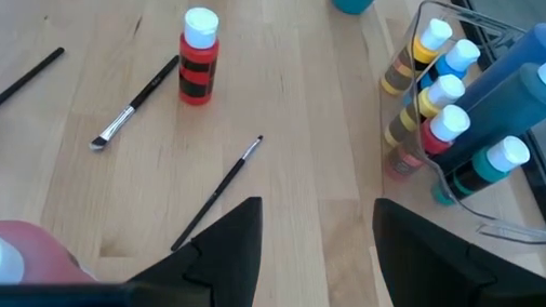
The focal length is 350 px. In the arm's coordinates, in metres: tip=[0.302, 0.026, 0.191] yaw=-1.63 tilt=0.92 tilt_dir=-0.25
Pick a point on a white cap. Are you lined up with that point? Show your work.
White cap: pixel (200, 27)
Going straight down, the gripper lands at: (238, 303)
Gap right in the picture ≈ -0.059 m
Gap up in the picture ≈ 0.191 m
Picture right, in the arm's axes = (cos(yaw), sin(yaw)) = (cos(-1.63), sin(-1.63)) = (-0.059, -0.998)
Picture up, in the arm's axes = (-sin(yaw), cos(yaw)) = (0.998, -0.059)
Move = gap right * picture right + gap up * picture up = -0.059 * (-0.059, -0.998) + 0.191 * (0.998, -0.059) = (0.194, 0.048) m
Target = tip + move = (0.302, 0.026) + (0.194, 0.048) = (0.496, 0.074) m
Length of the move = sqrt(0.194^2 + 0.048^2) = 0.200 m
Lined up (within 0.02 m)? 0.200 >= 0.02, so no
